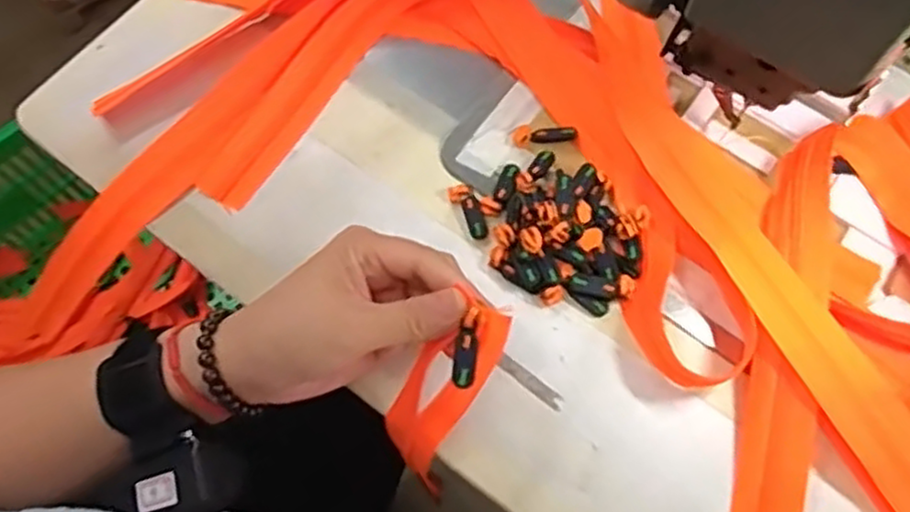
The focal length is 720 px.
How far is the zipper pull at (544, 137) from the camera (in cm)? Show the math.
Endpoints: (511, 137), (577, 131)
Physical size ≈ 4.1 cm
Size in pixels = √((577 − 511)² + (137 − 131)²) = 66 px
Depth = focal length × physical size / size in pixels = 720 × 4.1 / 66 = 44.7 cm
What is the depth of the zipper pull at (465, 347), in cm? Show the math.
Endpoints: (470, 307), (461, 389)
Physical size ≈ 3.7 cm
Size in pixels = √((470 − 461)² + (389 − 307)²) = 82 px
Depth = focal length × physical size / size in pixels = 720 × 3.7 / 82 = 32.5 cm
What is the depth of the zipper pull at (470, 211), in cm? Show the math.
Endpoints: (455, 185), (486, 237)
Physical size ≈ 3.6 cm
Size in pixels = √((486 − 455)² + (237 − 185)²) = 61 px
Depth = focal length × physical size / size in pixels = 720 × 3.6 / 61 = 42.5 cm
